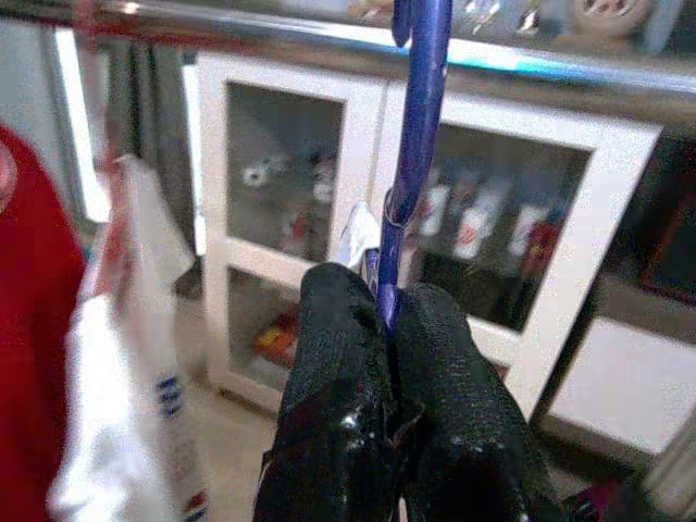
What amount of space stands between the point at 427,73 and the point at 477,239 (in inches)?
28.48

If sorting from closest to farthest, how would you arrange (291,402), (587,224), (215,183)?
(291,402), (587,224), (215,183)

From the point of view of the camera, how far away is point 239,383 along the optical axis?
3.577 ft

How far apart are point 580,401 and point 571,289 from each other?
0.709 feet

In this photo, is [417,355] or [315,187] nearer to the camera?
[417,355]

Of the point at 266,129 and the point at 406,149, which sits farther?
the point at 266,129

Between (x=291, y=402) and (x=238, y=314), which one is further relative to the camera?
(x=238, y=314)

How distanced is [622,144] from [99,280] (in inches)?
23.21

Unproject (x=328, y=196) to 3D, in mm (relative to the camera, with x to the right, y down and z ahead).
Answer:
(-33, -113, 842)

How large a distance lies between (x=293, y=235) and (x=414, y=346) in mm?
860

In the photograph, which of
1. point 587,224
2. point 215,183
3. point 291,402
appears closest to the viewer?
point 291,402

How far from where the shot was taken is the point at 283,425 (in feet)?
0.20

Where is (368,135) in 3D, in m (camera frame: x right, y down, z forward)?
(0.035, -0.191, 0.699)

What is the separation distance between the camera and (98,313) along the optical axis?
0.31m

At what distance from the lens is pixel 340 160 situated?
744mm

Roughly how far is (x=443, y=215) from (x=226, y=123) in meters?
0.44

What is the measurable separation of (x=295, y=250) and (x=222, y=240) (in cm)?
15.5

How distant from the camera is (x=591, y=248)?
647mm

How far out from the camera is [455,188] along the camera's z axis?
2.464 ft

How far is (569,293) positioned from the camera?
687 mm

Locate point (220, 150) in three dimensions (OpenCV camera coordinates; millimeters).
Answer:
(-245, -204, 853)

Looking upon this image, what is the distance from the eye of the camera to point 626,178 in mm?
567

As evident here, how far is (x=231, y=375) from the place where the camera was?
3.573ft
